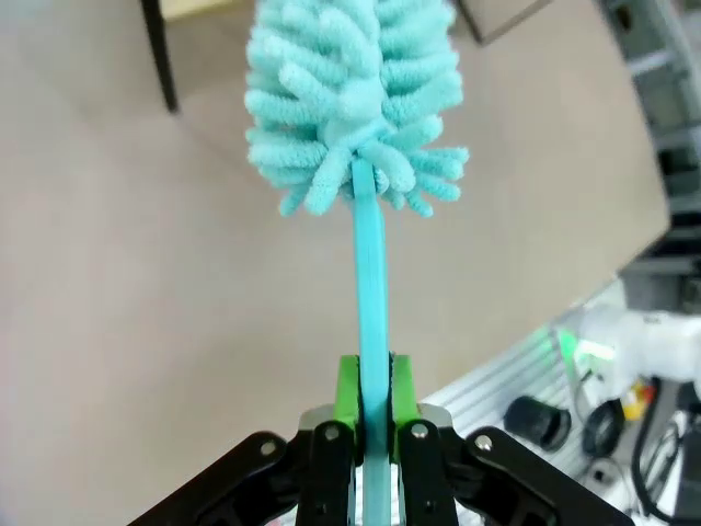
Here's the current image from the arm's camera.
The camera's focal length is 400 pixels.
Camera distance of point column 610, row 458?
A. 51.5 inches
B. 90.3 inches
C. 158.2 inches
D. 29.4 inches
D. 29.4 inches
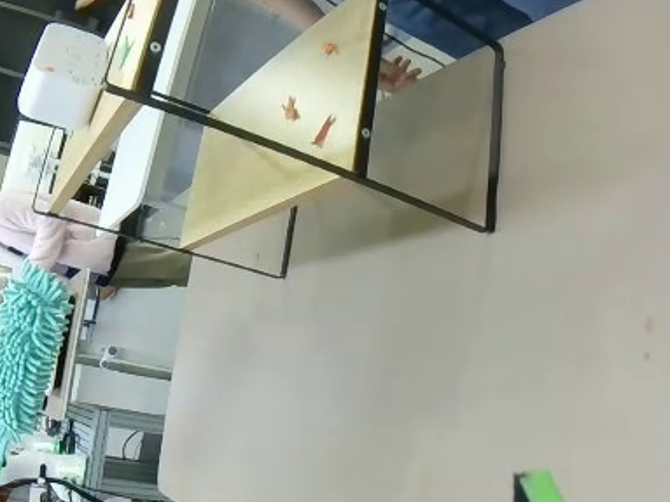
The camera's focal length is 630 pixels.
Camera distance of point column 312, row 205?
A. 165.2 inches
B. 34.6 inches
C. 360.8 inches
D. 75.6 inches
B. 34.6 inches
